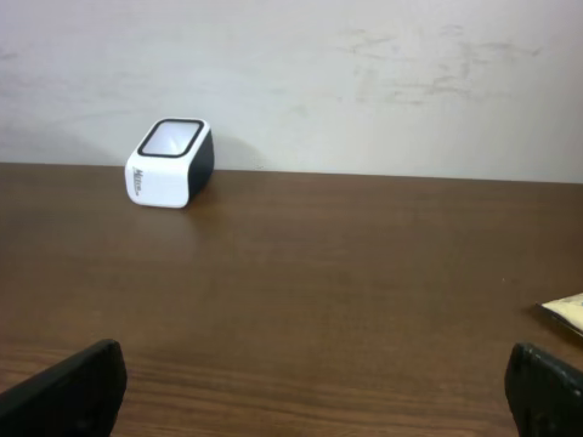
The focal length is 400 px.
relative depth pixel (392, 209) wrt pixel (437, 396) = 24.8 cm
distance from pixel (406, 372) to pixel (392, 209) = 26.6 cm
estimated depth of pixel (426, 62) = 53.9 cm
est. distance pixel (167, 408) to pixel (437, 396) = 19.1 cm
depth of pixel (167, 408) = 27.9 cm
pixel (439, 287) depth beyond pixel (406, 372) = 8.6 cm
